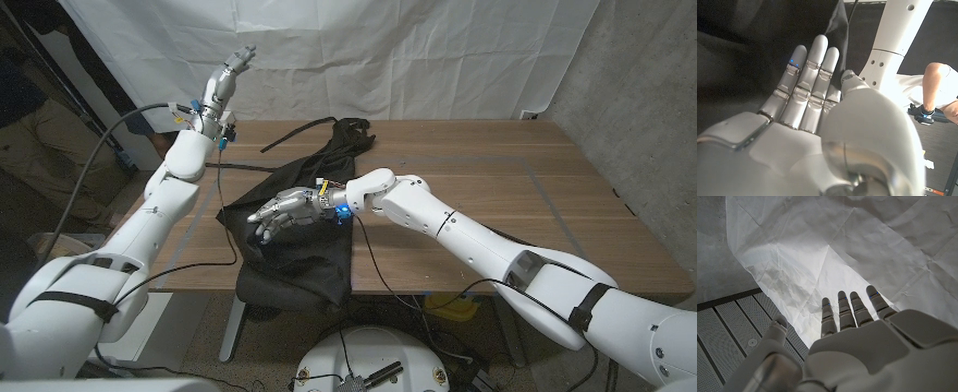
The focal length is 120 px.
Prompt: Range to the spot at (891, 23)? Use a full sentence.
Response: The range from the camera to the spot at (891, 23) is 25.0 centimetres.

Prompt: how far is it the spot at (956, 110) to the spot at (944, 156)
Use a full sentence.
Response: The distance from the spot at (956, 110) to the spot at (944, 156) is 90.0 centimetres.

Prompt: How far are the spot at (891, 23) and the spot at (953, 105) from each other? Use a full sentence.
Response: Measured in 3D, the distance from the spot at (891, 23) to the spot at (953, 105) is 114.9 centimetres.

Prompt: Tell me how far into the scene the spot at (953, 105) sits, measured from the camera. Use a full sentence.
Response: Seen from the camera, the spot at (953, 105) lies at a depth of 103.3 centimetres.

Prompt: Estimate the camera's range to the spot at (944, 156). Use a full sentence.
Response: The spot at (944, 156) appears at a camera distance of 159.9 centimetres.

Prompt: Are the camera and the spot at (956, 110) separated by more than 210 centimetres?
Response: Nope

